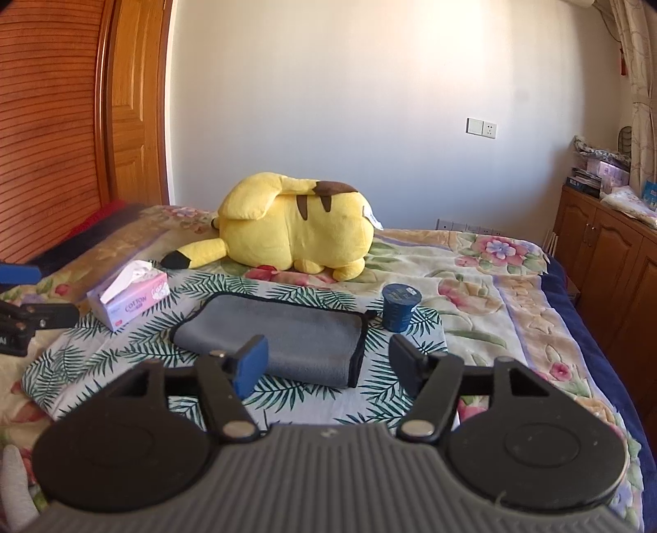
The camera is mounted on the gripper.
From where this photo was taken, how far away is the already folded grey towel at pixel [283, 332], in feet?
1.6 ft
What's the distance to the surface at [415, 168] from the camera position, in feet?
5.0 ft
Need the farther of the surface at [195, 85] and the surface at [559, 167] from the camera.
the surface at [195, 85]
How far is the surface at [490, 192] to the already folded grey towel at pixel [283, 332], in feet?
4.9 ft
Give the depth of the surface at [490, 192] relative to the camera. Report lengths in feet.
4.8 ft
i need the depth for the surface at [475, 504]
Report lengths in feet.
0.1 ft
